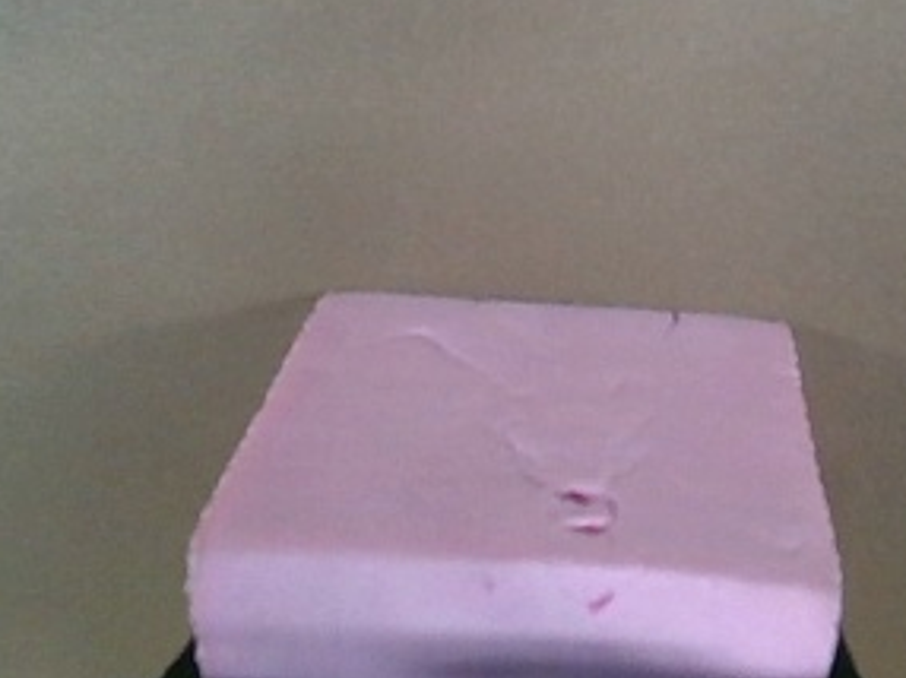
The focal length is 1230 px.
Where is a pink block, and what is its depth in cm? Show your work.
Location: (517, 562)
Opposite edges: (194, 619), (837, 619)
Apparent size = 837 - 194 = 643 px
Real size ≈ 6.2 cm
Distance = focal length · real size / apparent size = 1230 · 6.2 / 643 = 11.9 cm
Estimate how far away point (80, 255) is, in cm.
16.4
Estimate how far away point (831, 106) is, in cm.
15.4
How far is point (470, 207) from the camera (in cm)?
16.0
